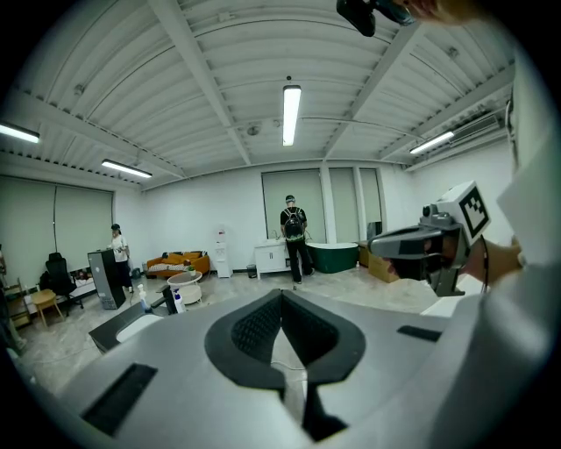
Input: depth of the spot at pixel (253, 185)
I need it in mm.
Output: 3443 millimeters
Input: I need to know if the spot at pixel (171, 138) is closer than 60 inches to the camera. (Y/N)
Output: N
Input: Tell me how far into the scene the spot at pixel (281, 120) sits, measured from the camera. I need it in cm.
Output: 169.9 centimeters
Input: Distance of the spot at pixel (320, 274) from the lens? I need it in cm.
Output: 287.9 centimeters
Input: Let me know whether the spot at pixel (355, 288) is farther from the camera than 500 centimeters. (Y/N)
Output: N
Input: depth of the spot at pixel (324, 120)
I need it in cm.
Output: 170.6 centimeters
